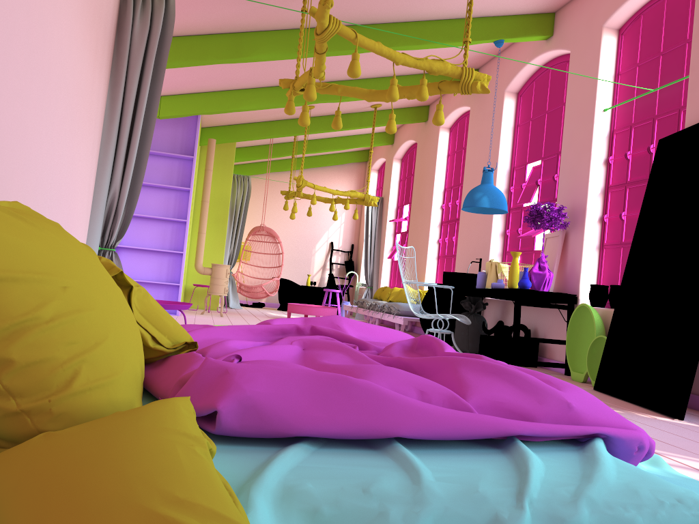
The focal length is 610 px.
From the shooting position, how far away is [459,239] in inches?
360

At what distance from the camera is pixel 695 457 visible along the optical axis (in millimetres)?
2942

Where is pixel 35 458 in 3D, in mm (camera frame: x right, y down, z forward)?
(-567, 341, 1091)

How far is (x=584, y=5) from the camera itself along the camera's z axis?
655 cm

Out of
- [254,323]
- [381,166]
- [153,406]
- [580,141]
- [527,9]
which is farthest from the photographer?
[381,166]

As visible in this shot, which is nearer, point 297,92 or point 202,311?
point 297,92

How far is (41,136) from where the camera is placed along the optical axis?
2802mm

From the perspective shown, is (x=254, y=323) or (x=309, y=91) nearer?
(x=309, y=91)

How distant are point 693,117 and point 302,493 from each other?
4.88 metres

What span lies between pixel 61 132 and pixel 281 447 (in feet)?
7.84

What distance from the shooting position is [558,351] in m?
6.35

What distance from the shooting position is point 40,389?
1278 millimetres

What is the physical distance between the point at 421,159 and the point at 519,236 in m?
4.23

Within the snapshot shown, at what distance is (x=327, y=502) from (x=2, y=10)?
204cm

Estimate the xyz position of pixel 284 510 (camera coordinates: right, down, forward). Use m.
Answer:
(-0.14, 0.51, 1.28)

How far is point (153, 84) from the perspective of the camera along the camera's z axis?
176 inches

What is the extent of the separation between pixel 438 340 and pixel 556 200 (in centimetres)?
528

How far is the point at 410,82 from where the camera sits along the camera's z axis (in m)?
8.84

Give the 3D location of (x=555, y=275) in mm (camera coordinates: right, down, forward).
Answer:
(2163, 66, 6361)

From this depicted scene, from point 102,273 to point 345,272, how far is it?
1337 centimetres

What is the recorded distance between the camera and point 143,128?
4.47 metres

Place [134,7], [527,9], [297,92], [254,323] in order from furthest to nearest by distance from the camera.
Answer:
[254,323], [527,9], [297,92], [134,7]

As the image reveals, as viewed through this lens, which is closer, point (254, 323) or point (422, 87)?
point (422, 87)
